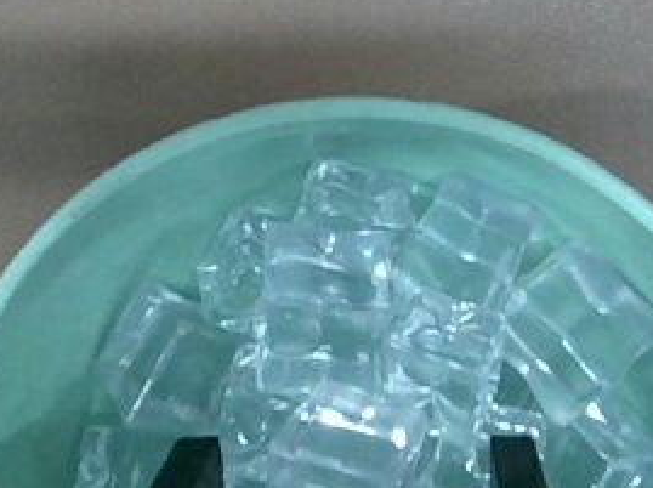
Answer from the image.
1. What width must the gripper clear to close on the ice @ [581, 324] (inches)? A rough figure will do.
approximately 1 inch
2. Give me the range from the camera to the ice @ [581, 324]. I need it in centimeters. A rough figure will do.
approximately 17 centimeters
